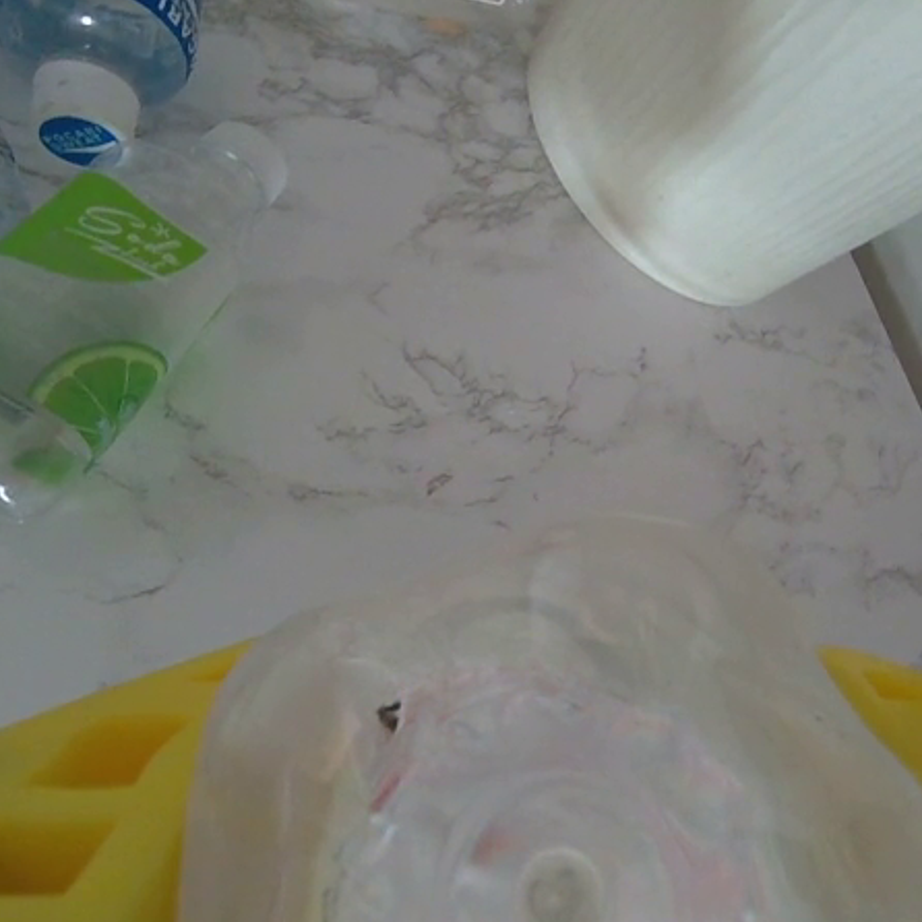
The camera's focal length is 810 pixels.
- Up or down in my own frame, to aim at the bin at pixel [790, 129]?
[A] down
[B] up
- B
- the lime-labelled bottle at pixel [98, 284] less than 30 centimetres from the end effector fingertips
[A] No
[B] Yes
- B
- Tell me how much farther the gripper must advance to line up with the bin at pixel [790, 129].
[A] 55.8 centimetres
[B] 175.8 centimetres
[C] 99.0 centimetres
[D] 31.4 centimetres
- D
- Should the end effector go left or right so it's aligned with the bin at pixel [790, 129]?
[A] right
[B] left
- A
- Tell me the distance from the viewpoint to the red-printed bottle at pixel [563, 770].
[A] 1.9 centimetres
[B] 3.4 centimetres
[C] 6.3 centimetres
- C
